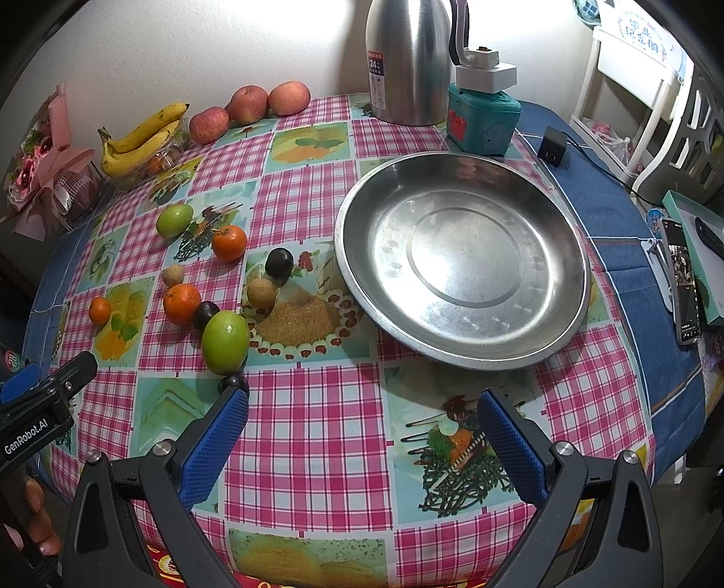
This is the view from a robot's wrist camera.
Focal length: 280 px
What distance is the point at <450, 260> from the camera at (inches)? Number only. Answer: 9.4
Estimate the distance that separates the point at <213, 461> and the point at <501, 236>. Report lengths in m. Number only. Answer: 0.285
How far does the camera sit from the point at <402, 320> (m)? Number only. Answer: 0.211
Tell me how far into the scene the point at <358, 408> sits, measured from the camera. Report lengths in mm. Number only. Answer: 190
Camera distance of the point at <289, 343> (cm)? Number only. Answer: 21.8
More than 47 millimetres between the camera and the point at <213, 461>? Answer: Yes
